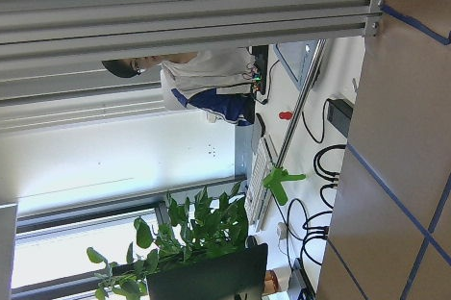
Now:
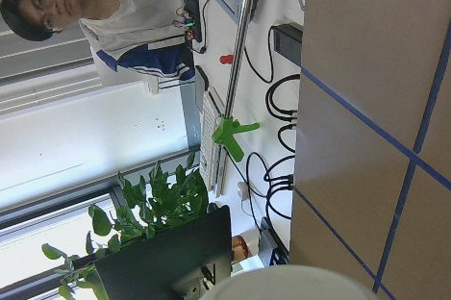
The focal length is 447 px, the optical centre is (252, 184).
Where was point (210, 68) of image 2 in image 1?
[268, 119]
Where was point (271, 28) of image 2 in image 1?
[327, 100]
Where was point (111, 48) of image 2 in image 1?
[184, 88]
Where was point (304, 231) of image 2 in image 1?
[331, 278]
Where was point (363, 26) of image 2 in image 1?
[399, 124]
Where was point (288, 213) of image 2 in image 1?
[320, 260]
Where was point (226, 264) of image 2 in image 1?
[257, 296]
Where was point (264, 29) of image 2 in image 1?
[321, 98]
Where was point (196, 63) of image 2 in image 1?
[257, 111]
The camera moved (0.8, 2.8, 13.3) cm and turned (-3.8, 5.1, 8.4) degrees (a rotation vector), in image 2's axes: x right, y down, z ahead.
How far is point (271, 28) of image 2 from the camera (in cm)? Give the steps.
Match in image 1: (327, 100)
Lens distortion: small
Corrected for the turn = (327, 100) rotated by (3.8, -5.1, -8.4) degrees = (272, 63)
Shift in y = 63 - 28 = 35 px
Pixels from centre = 63 - 184 = -121 px
Depth = (focal length * move down - pixels from centre * move ahead) / shift = (447 * 2.8 - (-121) * 13.3) / 35 = (1251.6 - (-1609.3)) / 35 = 2860.9 / 35 = 81.7 cm
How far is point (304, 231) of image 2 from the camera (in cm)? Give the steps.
Match in image 1: (331, 278)
Lens distortion: small
Corrected for the turn = (331, 278) rotated by (3.8, -5.1, -8.4) degrees = (300, 237)
Shift in y = 237 - 231 = 6 px, too small to triangulate
Depth ~ 85.4 cm
